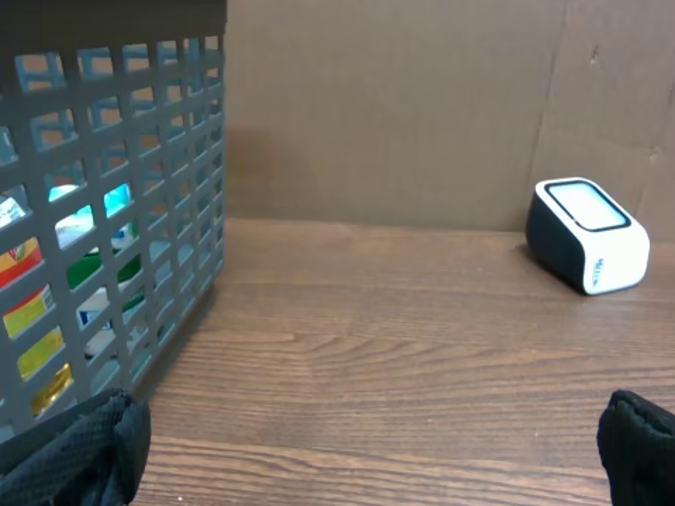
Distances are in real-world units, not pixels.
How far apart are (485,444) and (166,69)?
12.51 inches

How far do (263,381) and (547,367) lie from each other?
23.3cm

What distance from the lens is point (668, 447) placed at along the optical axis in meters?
0.070

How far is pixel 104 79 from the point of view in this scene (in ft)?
0.738

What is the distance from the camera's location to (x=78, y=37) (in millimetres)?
203

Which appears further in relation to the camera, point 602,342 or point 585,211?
point 585,211

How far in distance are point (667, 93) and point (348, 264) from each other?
42.6cm

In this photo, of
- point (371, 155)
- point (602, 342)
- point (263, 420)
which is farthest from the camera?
point (371, 155)

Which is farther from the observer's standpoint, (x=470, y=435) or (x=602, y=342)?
(x=602, y=342)

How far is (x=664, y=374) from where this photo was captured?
360 millimetres

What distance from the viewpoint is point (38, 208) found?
19.3cm

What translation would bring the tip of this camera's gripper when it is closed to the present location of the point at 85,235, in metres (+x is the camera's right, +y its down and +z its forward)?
(-0.125, -0.042, 0.130)

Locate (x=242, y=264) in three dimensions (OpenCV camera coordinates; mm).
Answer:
(-108, 14, 531)

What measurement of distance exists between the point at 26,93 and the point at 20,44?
0.057 ft

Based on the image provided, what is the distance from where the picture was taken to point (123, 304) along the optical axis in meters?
0.268

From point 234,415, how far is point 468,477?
166mm

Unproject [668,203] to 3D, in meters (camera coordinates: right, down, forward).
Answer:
(0.431, -0.065, 0.570)

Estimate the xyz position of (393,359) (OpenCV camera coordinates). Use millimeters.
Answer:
(47, 89, 382)

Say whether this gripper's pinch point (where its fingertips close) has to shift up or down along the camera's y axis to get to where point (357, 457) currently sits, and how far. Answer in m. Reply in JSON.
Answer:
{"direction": "down", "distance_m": 0.100}

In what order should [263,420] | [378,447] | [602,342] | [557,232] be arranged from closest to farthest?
[378,447] → [263,420] → [602,342] → [557,232]

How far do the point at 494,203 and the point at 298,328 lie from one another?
1.101ft

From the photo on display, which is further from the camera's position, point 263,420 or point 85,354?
point 263,420

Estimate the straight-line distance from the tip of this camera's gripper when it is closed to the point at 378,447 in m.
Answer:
0.231

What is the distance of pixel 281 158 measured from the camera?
621mm

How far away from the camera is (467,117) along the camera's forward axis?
561 millimetres

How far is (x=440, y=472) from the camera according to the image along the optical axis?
286mm

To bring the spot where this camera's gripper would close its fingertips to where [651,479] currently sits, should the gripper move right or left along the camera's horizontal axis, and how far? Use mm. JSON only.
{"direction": "right", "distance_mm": 51}
